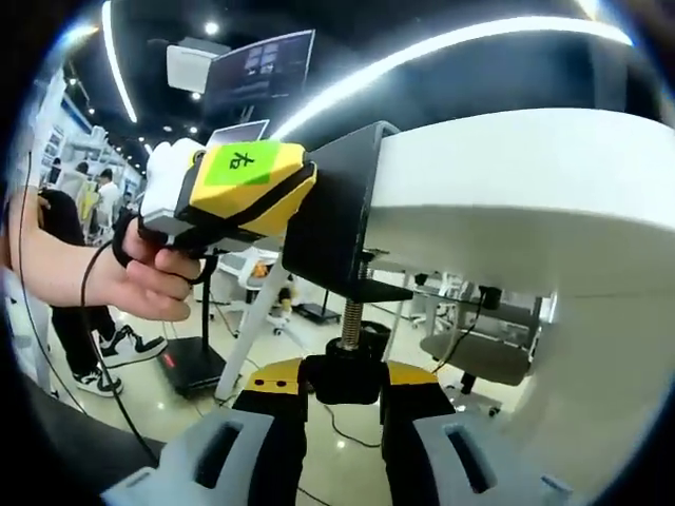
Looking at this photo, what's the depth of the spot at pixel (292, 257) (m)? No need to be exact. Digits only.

0.09

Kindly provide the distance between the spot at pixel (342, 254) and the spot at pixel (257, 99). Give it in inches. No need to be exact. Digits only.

39

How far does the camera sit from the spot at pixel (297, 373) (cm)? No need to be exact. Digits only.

9

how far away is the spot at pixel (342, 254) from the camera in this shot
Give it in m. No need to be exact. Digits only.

0.06

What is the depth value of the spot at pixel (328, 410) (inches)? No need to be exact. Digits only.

33

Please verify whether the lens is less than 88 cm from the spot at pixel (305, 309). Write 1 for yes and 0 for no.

0

